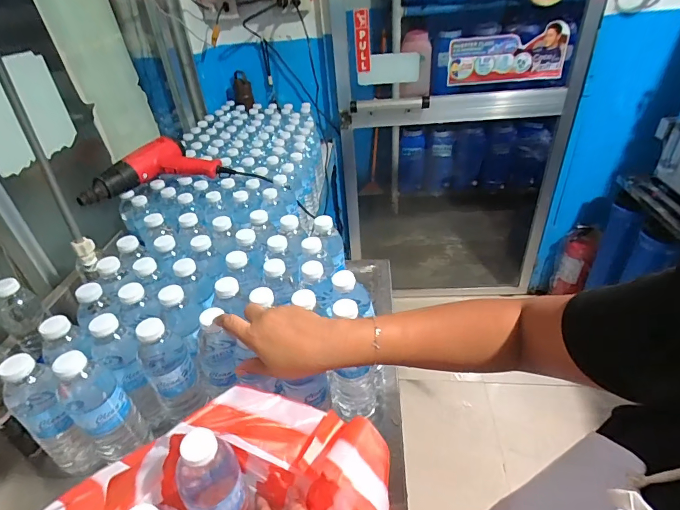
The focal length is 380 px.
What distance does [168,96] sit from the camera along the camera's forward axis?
134.7 cm

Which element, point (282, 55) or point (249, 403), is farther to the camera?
point (282, 55)

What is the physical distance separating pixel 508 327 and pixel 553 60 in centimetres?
134.9

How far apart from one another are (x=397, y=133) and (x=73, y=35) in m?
1.579

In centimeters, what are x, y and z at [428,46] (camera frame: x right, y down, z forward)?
(48.7, -115.4, 211.8)

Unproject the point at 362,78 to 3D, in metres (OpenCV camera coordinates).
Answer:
(0.085, -0.667, 1.448)

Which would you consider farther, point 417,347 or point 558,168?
point 558,168

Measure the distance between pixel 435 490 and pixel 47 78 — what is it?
5.126 feet

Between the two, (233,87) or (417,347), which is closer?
(417,347)

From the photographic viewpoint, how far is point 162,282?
1.979ft

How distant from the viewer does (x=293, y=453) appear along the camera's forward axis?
0.404m

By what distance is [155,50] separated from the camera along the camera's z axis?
1.253 m

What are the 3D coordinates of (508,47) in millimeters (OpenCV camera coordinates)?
(588, -723, 1337)

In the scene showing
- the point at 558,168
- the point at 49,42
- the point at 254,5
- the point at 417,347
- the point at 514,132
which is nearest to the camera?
the point at 417,347

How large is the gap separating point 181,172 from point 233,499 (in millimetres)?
733

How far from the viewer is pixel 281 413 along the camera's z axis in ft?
1.361

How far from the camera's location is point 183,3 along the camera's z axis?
3.985 feet

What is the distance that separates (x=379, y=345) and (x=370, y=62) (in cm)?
126.4

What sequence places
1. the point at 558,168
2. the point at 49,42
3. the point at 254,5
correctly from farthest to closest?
1. the point at 558,168
2. the point at 254,5
3. the point at 49,42

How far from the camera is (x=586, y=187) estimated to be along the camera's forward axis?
1.677m

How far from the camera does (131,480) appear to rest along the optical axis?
0.378 meters

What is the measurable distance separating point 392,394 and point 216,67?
1295mm

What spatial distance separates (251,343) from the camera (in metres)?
0.418
